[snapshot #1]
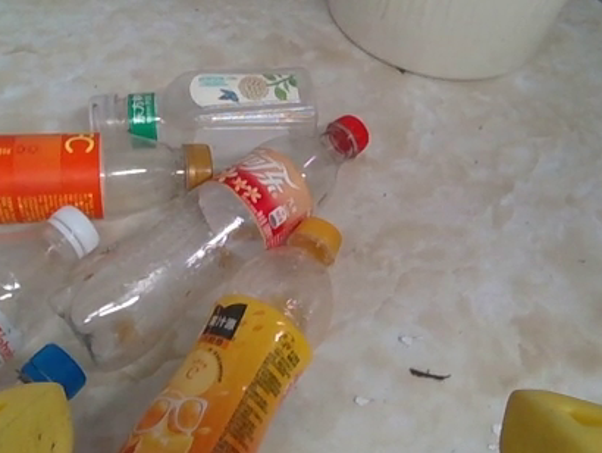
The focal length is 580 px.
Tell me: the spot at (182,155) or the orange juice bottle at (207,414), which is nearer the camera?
The orange juice bottle at (207,414), by the look of it.

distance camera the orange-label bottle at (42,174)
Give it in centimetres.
Somewhere near 34.7 centimetres.

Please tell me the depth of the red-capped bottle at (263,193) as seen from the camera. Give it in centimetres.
35.2 centimetres or so.

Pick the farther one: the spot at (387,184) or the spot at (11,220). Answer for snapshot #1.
The spot at (387,184) is further away.

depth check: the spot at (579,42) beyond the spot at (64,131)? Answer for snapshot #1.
yes

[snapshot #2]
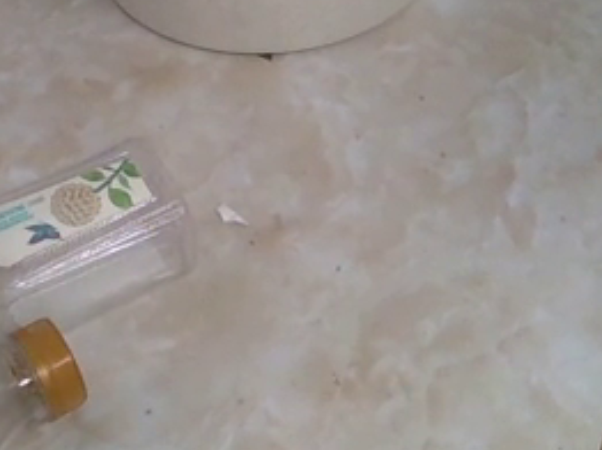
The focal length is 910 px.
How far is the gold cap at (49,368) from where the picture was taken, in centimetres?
35.9 centimetres, roughly.

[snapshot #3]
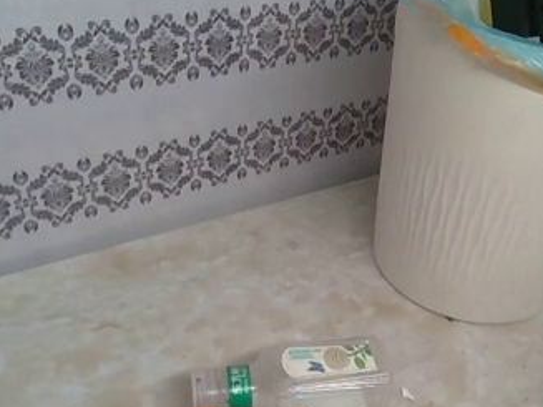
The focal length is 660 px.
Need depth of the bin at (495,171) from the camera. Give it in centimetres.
54.4 centimetres, roughly.

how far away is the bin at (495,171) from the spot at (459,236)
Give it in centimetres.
About 8.2 centimetres apart.

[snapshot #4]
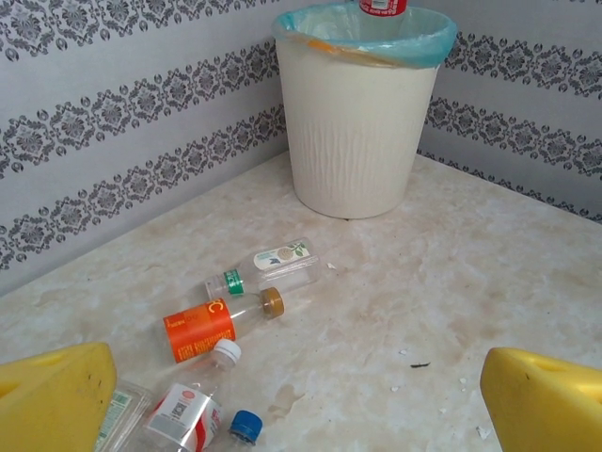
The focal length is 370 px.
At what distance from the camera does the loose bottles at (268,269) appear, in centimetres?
I'd say 51.0 centimetres.

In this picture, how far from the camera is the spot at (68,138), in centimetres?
The camera is 54.4 centimetres from the spot at (68,138).

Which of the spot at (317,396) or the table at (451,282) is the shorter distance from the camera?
I'd say the spot at (317,396).

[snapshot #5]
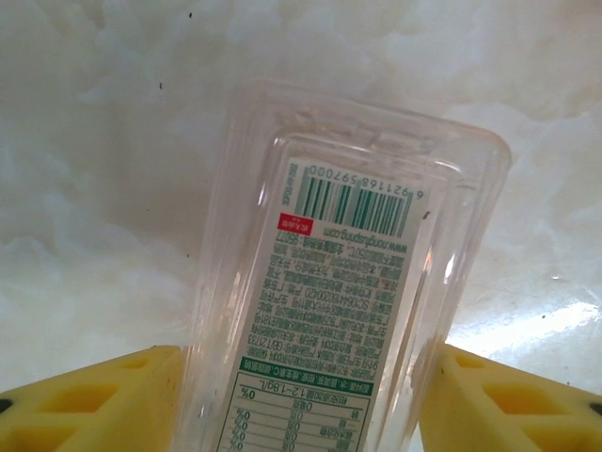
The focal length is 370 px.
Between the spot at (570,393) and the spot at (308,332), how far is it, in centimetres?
Estimated: 4.9 centimetres.

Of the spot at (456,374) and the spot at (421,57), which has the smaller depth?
I'd say the spot at (456,374).

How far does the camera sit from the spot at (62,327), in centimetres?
Looks like 13.3 centimetres.

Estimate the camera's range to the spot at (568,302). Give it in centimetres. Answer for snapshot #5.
Estimated at 13.2 centimetres.

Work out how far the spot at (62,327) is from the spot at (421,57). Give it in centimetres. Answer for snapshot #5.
I get 15.4 centimetres.

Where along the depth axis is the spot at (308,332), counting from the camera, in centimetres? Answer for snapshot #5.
7.0 centimetres from the camera.

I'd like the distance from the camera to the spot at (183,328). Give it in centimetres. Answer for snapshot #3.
It's roughly 63.5 centimetres from the lens.

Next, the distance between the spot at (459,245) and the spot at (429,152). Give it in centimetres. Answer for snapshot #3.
Approximately 9.5 centimetres.

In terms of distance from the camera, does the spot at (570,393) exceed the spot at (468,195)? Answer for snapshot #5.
no

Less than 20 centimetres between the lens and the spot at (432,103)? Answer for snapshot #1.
no

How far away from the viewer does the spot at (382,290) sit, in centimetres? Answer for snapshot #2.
Somewhere near 43.1 centimetres.

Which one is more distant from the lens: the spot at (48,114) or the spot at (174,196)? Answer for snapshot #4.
My answer is the spot at (174,196).

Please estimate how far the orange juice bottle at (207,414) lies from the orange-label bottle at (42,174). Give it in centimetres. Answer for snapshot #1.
18.2 centimetres or so.

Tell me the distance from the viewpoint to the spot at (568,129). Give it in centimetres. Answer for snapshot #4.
Depth: 65.8 centimetres.

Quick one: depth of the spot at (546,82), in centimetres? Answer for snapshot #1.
That's 54.6 centimetres.

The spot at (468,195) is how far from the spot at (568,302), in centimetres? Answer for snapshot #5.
5.6 centimetres

